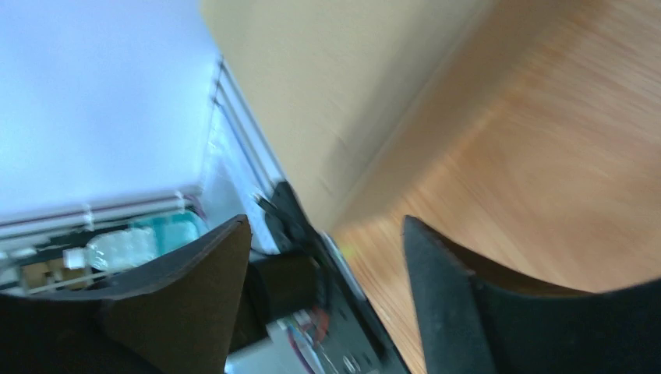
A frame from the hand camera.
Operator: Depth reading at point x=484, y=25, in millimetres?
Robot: About 120mm.
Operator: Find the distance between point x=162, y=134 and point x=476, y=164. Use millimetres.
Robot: About 463mm.
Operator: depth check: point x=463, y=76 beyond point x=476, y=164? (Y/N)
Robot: N.
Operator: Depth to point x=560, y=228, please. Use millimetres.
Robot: About 153mm.
